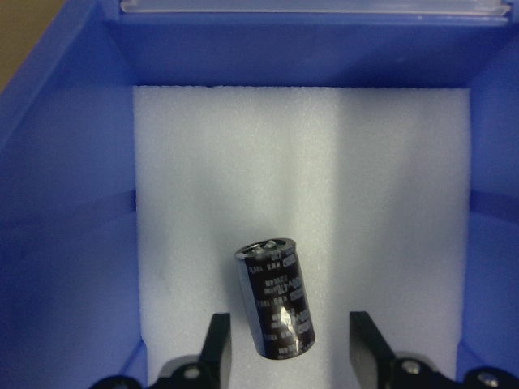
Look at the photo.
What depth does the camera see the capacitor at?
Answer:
roughly 17.2 centimeters
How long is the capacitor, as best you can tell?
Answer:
roughly 5.7 centimeters
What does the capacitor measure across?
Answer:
roughly 3.0 centimeters
